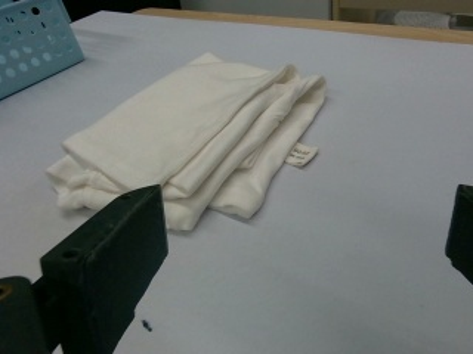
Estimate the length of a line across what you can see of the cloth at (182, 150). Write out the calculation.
True size ~ 19.9 cm
Edge pixels: (80, 207), (314, 77)
Size in the image = sqrt((314 - 80)**2 + (207 - 77)**2) = 268 px
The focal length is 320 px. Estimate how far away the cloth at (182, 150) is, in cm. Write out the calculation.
Distance = focal length * true size / size in the image = 320 * 19.9 / 268 = 23.8 cm
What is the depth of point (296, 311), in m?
0.149
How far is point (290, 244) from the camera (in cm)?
17.7
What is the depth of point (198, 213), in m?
0.195
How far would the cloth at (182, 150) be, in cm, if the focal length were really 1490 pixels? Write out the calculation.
Distance = focal length * true size / size in the image = 1490 * 19.9 / 268 = 110.6 cm
